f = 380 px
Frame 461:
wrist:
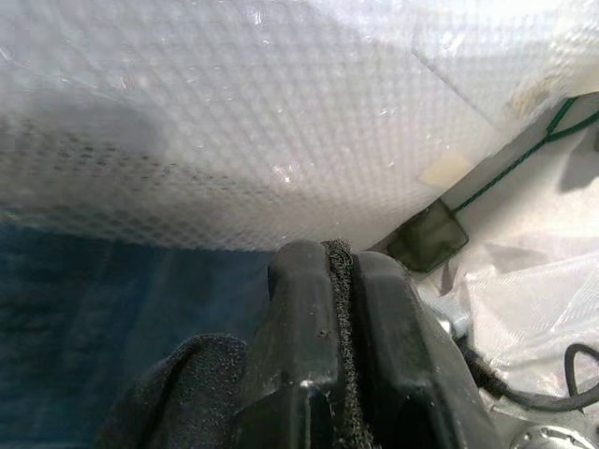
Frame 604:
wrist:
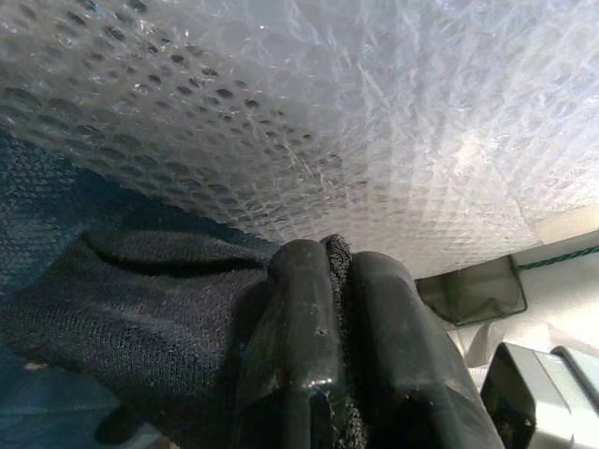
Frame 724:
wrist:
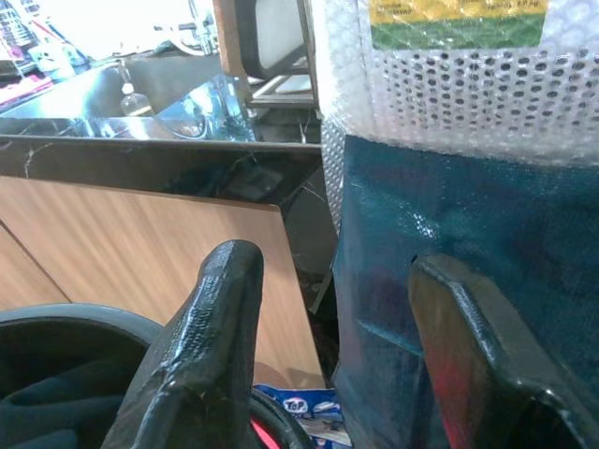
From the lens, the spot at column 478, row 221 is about 273 mm away.
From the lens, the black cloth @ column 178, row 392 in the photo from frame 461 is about 104 mm away.
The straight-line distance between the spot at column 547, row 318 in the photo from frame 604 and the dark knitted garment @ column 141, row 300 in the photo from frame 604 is 404 mm.
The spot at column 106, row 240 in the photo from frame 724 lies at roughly 864 mm from the camera.
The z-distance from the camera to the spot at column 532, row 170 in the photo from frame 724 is 228 mm.
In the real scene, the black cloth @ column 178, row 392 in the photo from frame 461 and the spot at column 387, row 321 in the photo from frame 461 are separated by 69 mm, point to point.
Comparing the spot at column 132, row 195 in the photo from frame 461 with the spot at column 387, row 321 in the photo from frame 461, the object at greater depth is the spot at column 132, row 195 in the photo from frame 461.
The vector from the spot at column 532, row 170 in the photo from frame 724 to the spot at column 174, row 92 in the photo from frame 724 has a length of 941 mm.
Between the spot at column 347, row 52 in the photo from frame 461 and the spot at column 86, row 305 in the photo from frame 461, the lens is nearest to the spot at column 347, row 52 in the photo from frame 461.
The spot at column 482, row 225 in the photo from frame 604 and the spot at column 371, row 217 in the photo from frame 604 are 71 mm apart.
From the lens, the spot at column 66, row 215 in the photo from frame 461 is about 193 mm away.
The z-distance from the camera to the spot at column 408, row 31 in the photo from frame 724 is 210 mm.
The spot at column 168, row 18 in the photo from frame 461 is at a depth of 135 mm.
